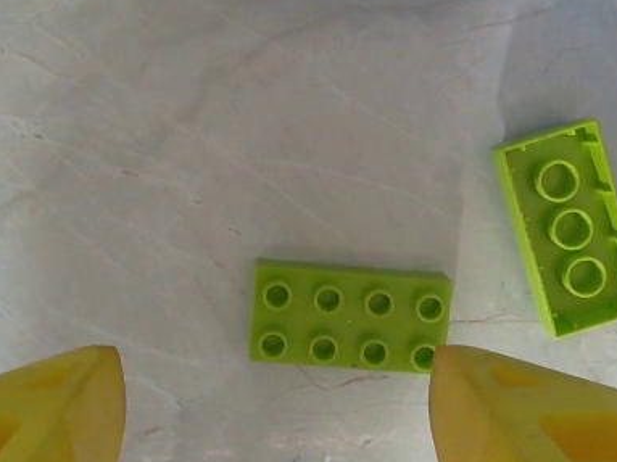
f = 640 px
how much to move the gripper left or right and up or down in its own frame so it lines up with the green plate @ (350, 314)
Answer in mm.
Go 25 millimetres to the right and 65 millimetres down.
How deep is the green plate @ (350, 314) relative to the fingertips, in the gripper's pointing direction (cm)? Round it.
That'd be 9 centimetres.
